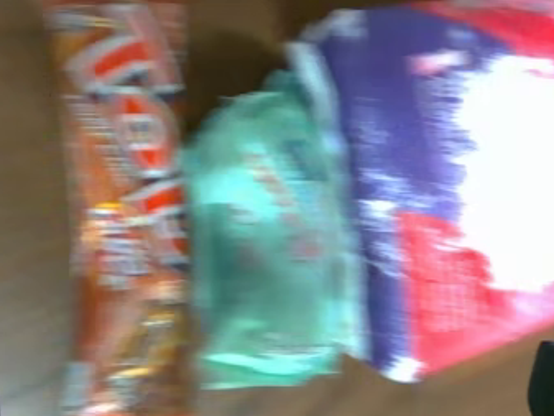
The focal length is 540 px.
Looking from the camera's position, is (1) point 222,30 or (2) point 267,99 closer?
(2) point 267,99

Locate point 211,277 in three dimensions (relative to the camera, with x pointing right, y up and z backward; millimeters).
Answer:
(-23, -24, -187)

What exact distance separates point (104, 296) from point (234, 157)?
6.9 cm

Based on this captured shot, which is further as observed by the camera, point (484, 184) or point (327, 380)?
point (327, 380)

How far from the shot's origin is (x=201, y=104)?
0.215 metres

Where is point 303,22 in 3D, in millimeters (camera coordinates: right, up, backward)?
(11, 79, -227)

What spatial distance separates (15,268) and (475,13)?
19.2 centimetres

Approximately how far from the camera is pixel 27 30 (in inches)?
7.51

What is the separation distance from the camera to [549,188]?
207 millimetres

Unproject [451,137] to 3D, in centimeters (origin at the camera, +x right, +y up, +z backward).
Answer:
(6.0, 2.5, -18.8)

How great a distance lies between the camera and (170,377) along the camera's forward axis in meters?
0.203

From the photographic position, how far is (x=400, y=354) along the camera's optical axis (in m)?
0.191

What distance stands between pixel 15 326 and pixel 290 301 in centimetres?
10.5

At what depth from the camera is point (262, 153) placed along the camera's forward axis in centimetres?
18.1

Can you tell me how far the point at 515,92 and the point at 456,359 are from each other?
3.91 inches

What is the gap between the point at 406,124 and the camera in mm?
184

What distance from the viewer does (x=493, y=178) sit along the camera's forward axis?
0.648 feet

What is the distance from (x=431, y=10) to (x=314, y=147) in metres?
0.062

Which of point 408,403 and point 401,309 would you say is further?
point 408,403

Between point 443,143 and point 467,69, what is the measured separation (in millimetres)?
27

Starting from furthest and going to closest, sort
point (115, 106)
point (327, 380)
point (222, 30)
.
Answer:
point (327, 380) > point (222, 30) > point (115, 106)

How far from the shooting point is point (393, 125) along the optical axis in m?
0.184

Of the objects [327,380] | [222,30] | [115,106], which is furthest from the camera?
[327,380]
